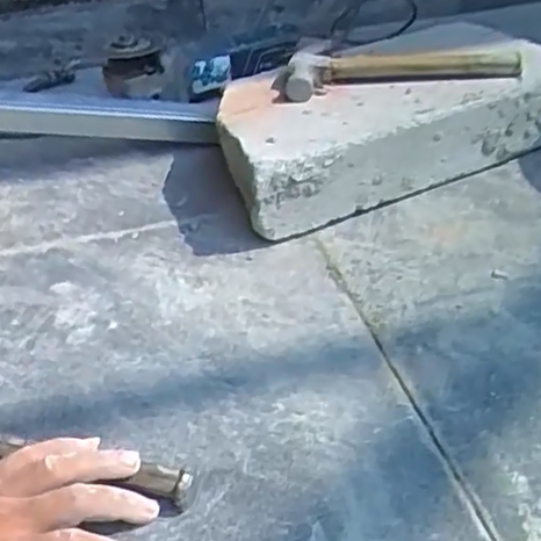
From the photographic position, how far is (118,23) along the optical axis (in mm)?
991

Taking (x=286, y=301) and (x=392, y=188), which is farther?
(x=392, y=188)

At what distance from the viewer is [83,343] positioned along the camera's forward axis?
536mm

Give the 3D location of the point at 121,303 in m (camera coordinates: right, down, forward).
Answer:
(-0.121, 0.027, 0.575)

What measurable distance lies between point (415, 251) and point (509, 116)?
0.18 meters

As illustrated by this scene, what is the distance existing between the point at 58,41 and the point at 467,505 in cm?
88.1

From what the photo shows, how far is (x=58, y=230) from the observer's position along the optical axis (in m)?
0.68

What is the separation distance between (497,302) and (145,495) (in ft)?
1.00

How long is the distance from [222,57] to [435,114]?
318mm

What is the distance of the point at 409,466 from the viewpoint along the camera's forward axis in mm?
425

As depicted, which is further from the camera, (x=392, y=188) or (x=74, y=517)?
(x=392, y=188)

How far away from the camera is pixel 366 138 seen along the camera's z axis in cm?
62.5

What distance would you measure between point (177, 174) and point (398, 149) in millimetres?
239

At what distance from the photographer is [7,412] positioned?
0.48 meters

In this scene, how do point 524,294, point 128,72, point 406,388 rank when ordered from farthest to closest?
point 128,72 > point 524,294 > point 406,388

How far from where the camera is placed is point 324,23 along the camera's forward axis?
1.09 metres

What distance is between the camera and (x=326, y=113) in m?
0.67

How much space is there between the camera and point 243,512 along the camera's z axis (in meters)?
0.40

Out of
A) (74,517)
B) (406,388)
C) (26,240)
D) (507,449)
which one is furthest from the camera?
(26,240)

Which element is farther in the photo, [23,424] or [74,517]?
[23,424]

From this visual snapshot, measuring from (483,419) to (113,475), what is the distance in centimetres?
23.3

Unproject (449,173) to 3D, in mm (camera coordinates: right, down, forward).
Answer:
(171, -92, 698)

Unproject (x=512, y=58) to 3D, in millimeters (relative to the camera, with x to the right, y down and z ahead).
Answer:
(233, -204, 715)
